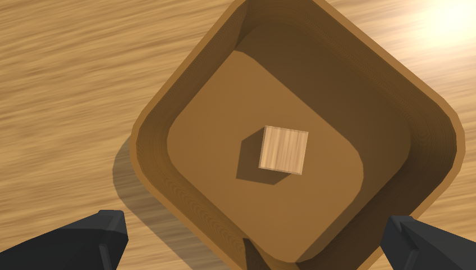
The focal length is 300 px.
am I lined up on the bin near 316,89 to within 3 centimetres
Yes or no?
no
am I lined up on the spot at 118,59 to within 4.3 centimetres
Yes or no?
no
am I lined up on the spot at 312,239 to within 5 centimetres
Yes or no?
no
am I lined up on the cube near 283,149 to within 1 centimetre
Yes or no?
no
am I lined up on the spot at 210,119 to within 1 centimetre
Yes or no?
no
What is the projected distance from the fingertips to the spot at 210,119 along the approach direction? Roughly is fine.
About 12 centimetres.
